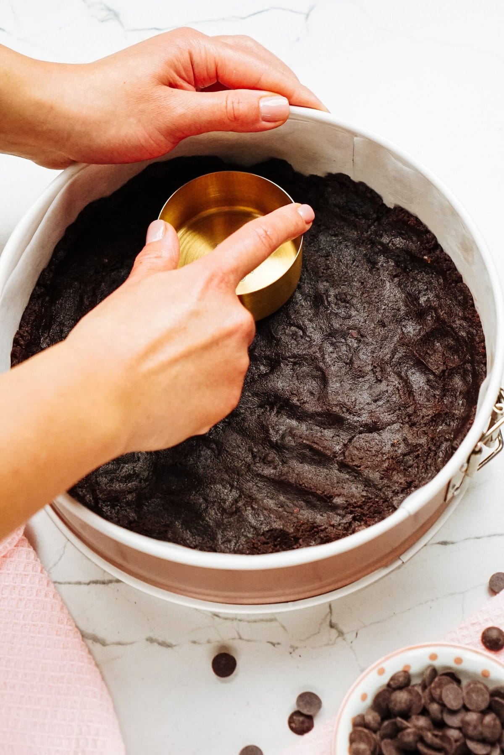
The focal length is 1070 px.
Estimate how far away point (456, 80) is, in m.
0.626
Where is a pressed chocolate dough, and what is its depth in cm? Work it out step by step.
Position in the image: (303, 376)
Opposite edges: (12, 361), (484, 372)
Apparent span = √((484 − 12)² + (372 − 361)²) = 472 px
True span ≈ 23.0 cm
Distance from the camera = focal length × true span ÷ apparent span = 1070 × 23.0 ÷ 472 = 52.1 cm
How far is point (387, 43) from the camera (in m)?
0.635
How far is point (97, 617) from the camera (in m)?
0.547
